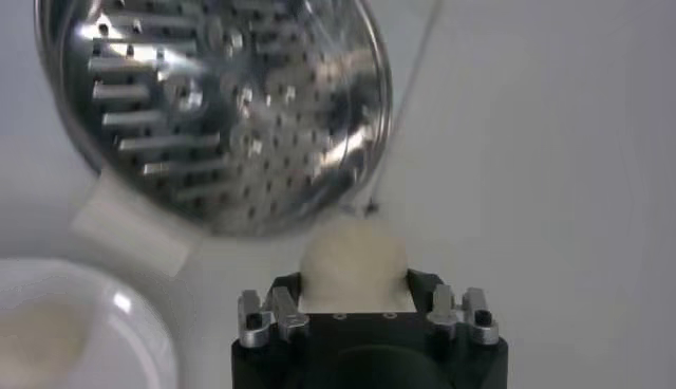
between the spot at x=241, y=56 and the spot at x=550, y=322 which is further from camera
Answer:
The spot at x=550, y=322.
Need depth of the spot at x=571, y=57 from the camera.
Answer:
Roughly 814 millimeters from the viewpoint.
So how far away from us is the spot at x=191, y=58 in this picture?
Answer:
The camera is 333 millimeters from the spot at x=191, y=58.
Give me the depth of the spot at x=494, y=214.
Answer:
Depth: 747 millimeters.
